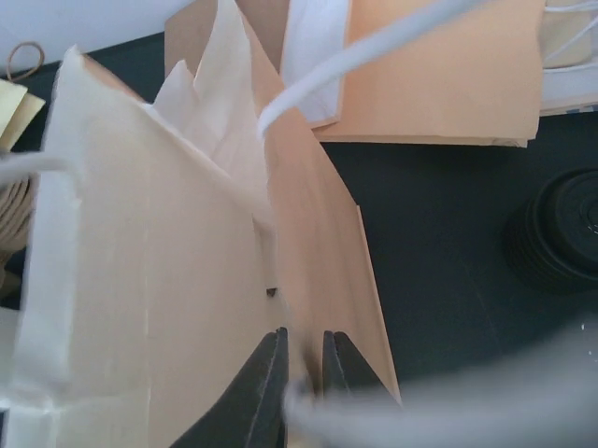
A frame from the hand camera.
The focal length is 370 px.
As seen in the photo, which lies farther from the camera: the spot at (291, 20) or the spot at (560, 199)?
the spot at (291, 20)
How far does the camera sit from the spot at (115, 68) in inches?
21.0 in
Has the spot at (480, 383) got more than 7 in of space between it and the camera?
yes
